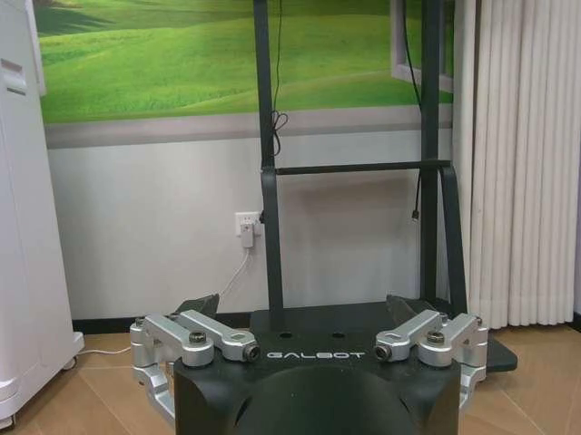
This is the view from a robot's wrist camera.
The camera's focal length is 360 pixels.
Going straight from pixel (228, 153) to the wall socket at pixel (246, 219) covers 0.8 feet.
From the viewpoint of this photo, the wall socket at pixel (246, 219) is 4.2 feet away.
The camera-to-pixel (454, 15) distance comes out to 3.8 feet.
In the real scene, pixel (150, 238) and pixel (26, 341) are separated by 1.6 feet, point to point.
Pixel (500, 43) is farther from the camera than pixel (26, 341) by 0.6 feet.
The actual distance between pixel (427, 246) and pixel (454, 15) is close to 2.5 feet.
